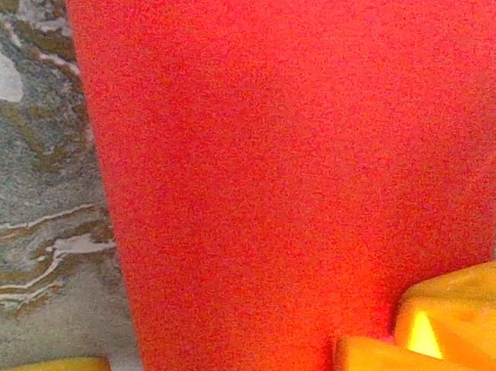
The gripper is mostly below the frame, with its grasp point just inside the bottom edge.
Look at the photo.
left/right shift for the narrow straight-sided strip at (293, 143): right 14 millimeters
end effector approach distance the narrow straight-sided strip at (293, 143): 7 millimeters
